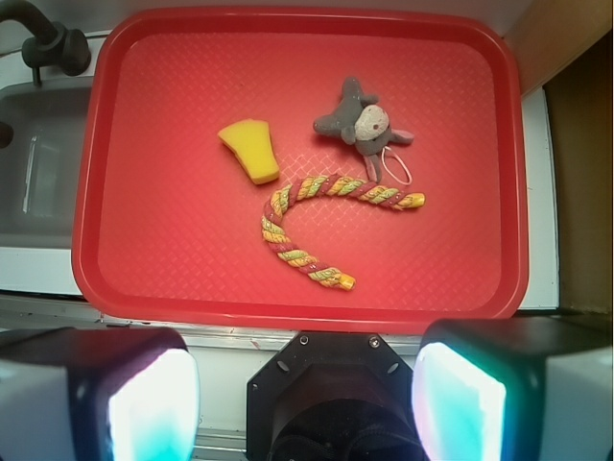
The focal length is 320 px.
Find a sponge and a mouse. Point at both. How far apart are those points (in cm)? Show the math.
Sponge: at (250, 150), depth: about 29.1 cm
Mouse: at (360, 119), depth: about 27.4 cm
Difference in the image plane: about 10.0 cm
Depth difference = 29.1 - 27.4 = 1.7 cm
Distance = sqrt(difference in the image plane^2 + depth difference^2) = sqrt(10.0^2 + 1.7^2) = 10.1 cm
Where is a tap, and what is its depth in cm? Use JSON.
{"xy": [48, 43], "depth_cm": 28.5}
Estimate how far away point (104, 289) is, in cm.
28.8
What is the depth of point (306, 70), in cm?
30.9
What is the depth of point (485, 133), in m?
0.30
